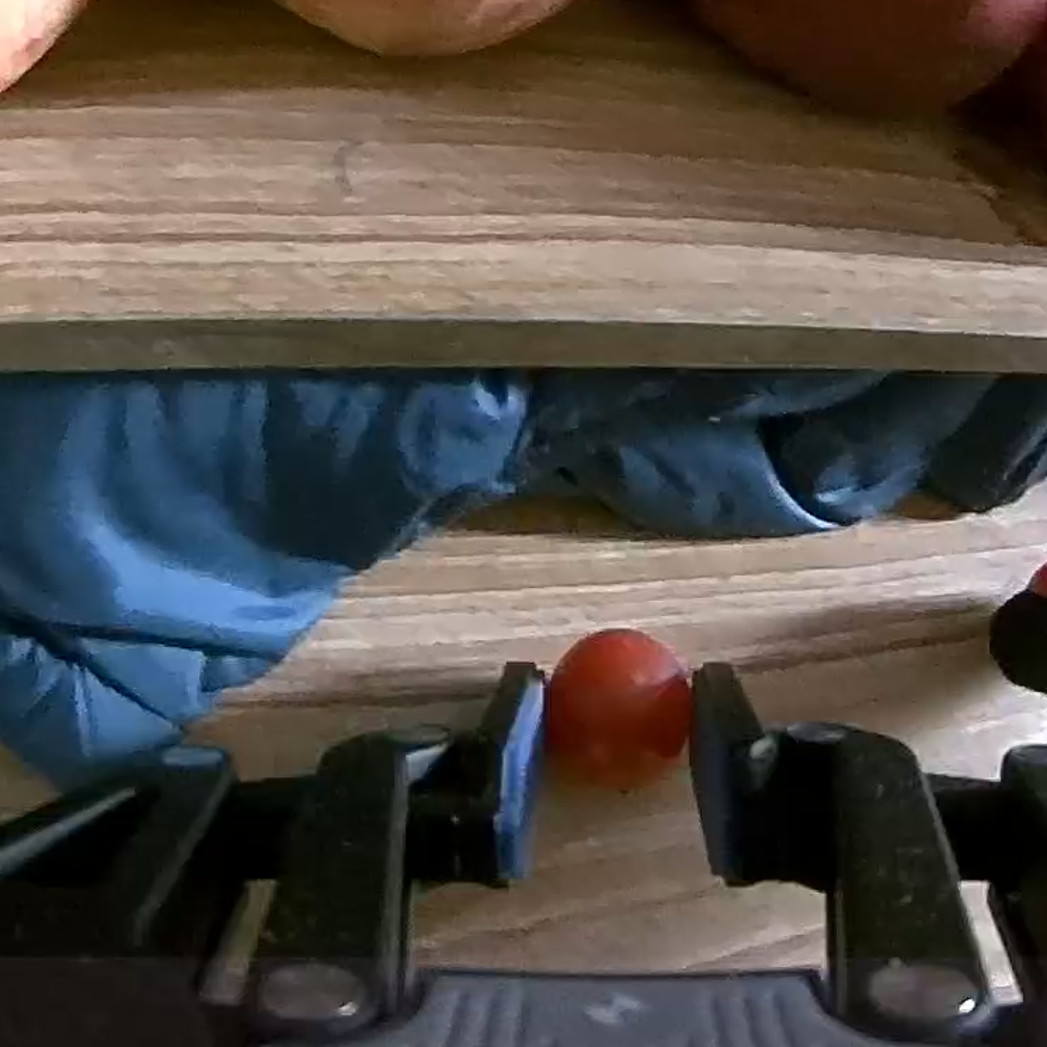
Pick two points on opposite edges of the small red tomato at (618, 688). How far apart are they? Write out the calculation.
Physical size ~ 2.4 cm
Edge pixels: (618, 629), (618, 790)
Apparent size = 790 - 629 = 161 px
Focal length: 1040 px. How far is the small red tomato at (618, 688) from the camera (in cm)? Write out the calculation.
Depth = focal length * physical size / apparent size = 1040 * 2.4 / 161 = 15.5 cm
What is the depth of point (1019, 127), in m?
0.179
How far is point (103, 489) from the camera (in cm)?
13.0
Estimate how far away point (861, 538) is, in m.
0.209
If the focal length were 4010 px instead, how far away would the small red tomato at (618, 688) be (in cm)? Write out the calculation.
Depth = focal length * physical size / apparent size = 4010 * 2.4 / 161 = 59.8 cm
